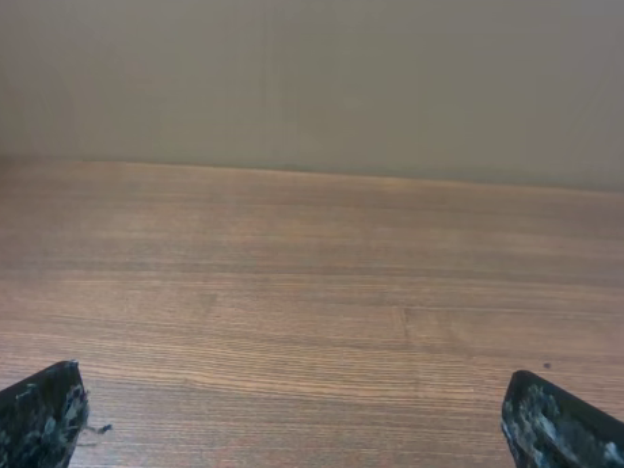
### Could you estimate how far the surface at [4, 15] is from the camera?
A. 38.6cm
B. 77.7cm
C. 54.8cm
C

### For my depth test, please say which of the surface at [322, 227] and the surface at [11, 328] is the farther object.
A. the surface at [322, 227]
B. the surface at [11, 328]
A

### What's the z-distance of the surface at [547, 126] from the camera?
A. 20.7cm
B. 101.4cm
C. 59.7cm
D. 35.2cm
C

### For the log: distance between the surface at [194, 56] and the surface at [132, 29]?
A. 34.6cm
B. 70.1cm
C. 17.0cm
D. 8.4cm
D

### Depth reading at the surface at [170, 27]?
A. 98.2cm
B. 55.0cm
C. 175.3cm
B

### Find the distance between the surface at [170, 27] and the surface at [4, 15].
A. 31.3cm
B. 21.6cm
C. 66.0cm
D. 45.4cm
B

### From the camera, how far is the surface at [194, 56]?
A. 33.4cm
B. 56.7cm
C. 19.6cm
B

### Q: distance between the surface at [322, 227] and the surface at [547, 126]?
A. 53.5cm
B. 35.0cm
B

